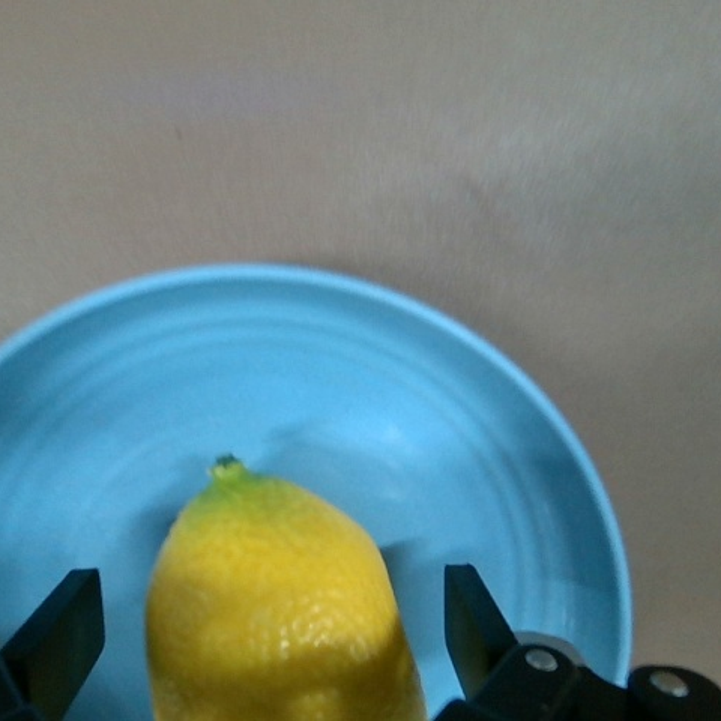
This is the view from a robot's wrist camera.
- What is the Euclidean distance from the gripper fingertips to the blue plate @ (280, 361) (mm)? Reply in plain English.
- The separation between the fingertips and the blue plate @ (280, 361) measures 60mm.
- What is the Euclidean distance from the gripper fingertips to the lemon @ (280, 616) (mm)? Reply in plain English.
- The separation between the fingertips and the lemon @ (280, 616) measures 42mm.
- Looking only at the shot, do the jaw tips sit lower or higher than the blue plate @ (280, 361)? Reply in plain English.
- The jaw tips are lower in the shot.
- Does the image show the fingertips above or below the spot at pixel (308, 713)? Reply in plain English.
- The fingertips appear above the spot at pixel (308, 713) in the image.
